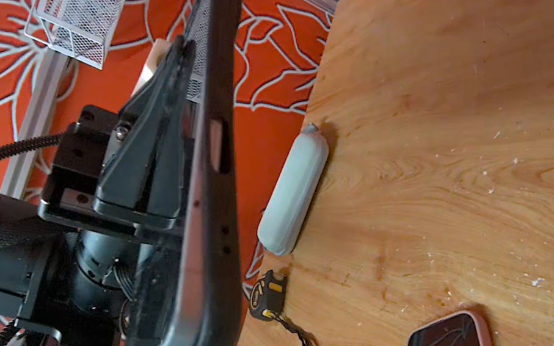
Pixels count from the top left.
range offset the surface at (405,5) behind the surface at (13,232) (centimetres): 32
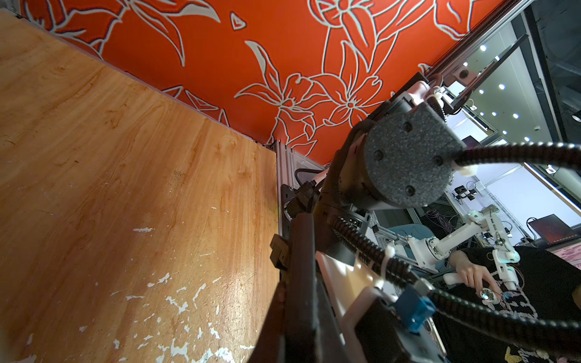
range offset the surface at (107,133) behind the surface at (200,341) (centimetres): 9
